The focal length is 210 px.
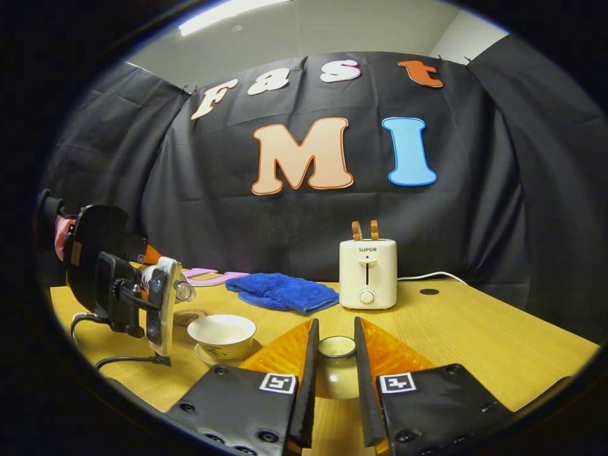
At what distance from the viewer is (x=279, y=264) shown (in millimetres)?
791

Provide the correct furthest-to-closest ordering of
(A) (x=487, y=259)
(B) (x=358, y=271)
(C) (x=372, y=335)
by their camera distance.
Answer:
(A) (x=487, y=259) > (B) (x=358, y=271) > (C) (x=372, y=335)

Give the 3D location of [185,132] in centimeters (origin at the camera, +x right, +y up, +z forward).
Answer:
(-78.1, 67.4, 98.1)

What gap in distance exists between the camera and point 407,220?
0.609 meters

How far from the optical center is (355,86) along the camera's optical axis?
0.660 m

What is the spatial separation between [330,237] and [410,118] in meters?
0.623

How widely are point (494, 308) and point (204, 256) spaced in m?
1.108

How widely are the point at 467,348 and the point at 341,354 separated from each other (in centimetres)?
23.7

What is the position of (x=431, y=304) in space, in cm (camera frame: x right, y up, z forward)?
(28.9, -20.6, 36.6)

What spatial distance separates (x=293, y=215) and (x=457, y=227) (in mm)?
603

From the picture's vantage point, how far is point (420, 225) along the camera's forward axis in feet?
1.942

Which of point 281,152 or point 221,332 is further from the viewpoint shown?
point 281,152

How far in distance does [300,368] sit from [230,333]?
0.195 m

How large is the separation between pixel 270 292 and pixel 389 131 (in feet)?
2.399

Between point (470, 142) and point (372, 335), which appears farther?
point (470, 142)

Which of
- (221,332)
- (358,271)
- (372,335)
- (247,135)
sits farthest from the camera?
(247,135)

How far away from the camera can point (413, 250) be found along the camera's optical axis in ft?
1.982

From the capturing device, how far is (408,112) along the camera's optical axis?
59.3 centimetres

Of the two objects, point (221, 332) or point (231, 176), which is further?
point (231, 176)

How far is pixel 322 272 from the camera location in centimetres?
73.1

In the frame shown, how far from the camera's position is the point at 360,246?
0.398m

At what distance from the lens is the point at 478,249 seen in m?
0.512

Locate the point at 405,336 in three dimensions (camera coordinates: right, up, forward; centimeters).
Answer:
(15.7, -20.3, 25.2)
